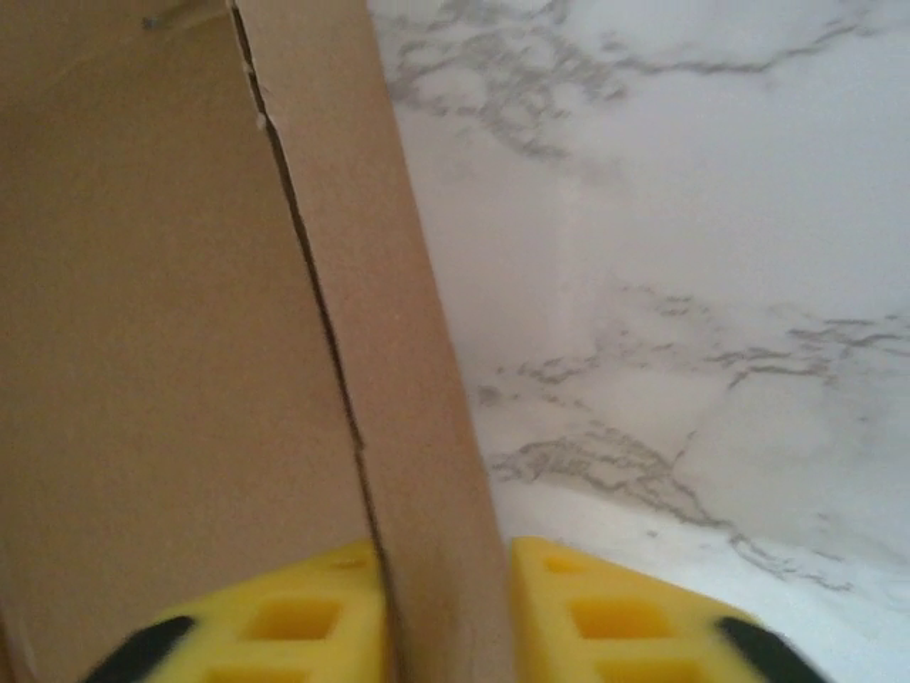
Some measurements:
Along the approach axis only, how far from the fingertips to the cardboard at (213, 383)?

42 mm.

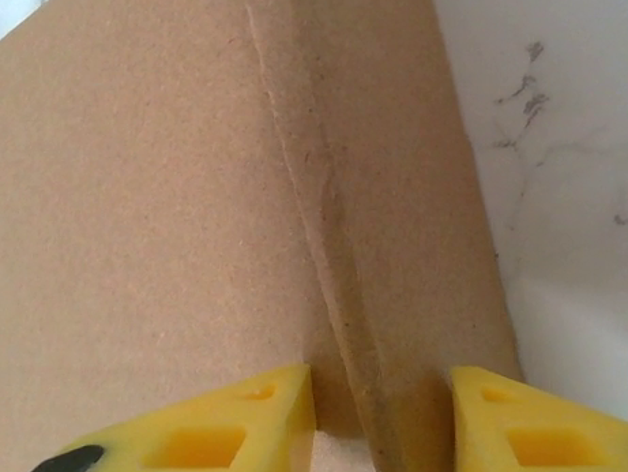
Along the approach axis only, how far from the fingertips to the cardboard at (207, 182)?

21 mm.

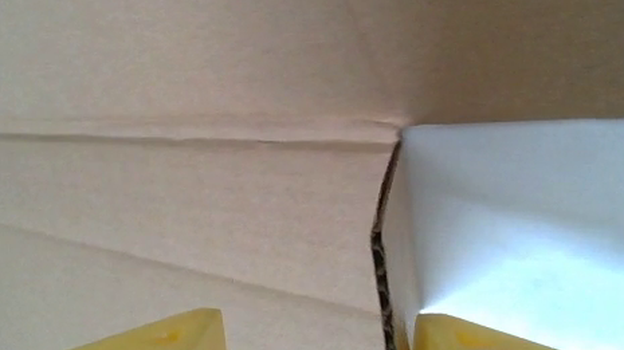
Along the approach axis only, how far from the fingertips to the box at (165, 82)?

82 mm.

